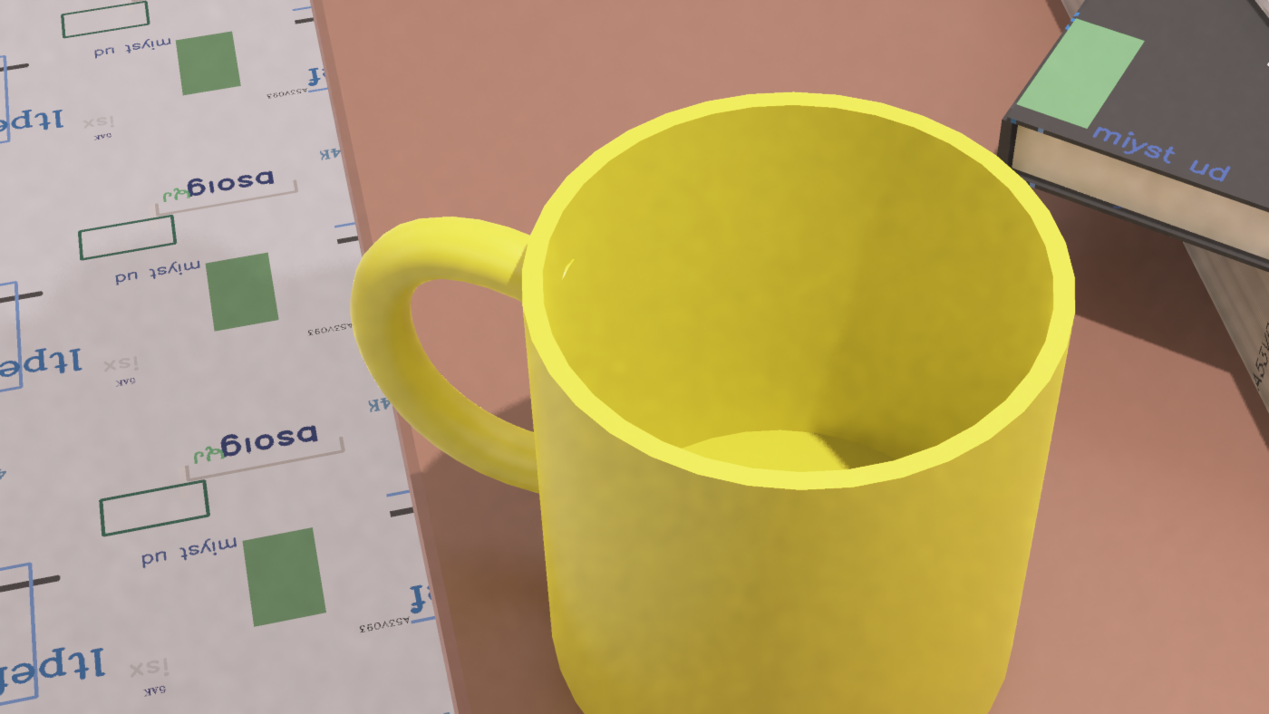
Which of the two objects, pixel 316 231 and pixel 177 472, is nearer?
pixel 177 472

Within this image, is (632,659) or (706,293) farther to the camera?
(706,293)

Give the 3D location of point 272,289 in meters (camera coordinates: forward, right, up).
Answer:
(1.633, -0.274, 0.051)

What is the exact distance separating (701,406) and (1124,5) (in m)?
0.113

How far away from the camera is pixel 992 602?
32.6cm

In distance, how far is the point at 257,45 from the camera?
182.6 centimetres

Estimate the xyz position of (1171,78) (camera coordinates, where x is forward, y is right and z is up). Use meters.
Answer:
(0.396, 0.098, 0.051)

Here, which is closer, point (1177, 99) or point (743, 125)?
point (743, 125)

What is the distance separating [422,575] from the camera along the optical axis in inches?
57.09

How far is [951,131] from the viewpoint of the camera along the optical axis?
0.331 meters

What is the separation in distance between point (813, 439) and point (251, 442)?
1.180 m

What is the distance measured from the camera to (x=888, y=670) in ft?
1.051

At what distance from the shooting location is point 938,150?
13.06 inches

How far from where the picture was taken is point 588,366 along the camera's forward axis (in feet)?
1.160

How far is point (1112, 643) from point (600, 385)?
0.319 ft

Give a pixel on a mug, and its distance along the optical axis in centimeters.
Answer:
(772, 355), 37.9 centimeters

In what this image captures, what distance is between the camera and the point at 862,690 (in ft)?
1.058

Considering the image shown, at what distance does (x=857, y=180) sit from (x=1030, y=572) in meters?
0.080
